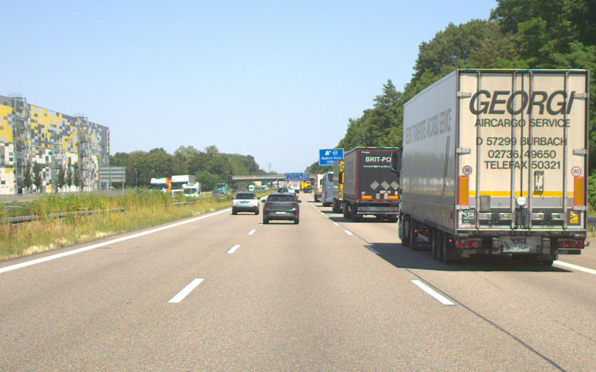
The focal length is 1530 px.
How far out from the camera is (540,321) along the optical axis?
18086mm

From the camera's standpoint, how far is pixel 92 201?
58581 mm

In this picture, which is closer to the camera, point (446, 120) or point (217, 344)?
point (217, 344)

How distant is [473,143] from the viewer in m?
28.8

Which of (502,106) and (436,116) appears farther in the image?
(436,116)

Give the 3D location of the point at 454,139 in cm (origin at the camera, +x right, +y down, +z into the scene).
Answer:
(337, -100, 3312)

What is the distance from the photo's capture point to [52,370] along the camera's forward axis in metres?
12.6

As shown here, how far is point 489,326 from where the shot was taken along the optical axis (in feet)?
56.6

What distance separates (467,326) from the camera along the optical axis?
56.5ft

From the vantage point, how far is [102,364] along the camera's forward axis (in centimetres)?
1322

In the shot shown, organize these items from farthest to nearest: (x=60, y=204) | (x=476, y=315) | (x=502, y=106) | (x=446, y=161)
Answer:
(x=60, y=204), (x=446, y=161), (x=502, y=106), (x=476, y=315)

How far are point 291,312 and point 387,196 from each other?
200ft

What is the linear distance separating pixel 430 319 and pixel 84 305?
15.2 feet

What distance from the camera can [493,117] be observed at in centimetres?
2891

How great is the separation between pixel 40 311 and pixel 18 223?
1989 cm

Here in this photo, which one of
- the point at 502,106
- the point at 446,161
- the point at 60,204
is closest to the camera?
the point at 502,106

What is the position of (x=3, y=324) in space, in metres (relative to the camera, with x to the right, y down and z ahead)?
(-3.25, 1.52, 16.93)

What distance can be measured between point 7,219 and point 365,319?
2184 cm

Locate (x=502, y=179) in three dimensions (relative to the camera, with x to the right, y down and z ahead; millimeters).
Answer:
(3870, -114, 28941)

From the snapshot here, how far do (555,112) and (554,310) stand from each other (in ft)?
31.8

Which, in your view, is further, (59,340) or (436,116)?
(436,116)

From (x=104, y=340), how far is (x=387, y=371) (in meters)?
3.57

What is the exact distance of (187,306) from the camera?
19.8m
